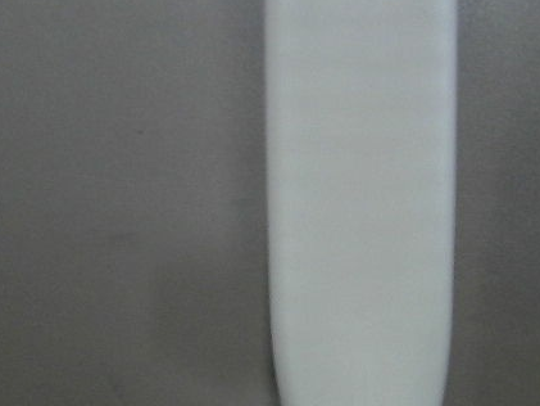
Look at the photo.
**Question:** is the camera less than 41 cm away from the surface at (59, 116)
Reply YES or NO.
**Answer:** YES

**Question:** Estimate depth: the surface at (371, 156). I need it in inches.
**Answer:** 4.2 in

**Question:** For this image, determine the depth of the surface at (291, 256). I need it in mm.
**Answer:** 108 mm

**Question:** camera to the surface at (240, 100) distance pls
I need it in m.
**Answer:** 0.231 m

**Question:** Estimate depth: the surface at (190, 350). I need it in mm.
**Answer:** 228 mm

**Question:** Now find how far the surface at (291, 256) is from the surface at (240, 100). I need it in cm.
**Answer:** 13.4 cm

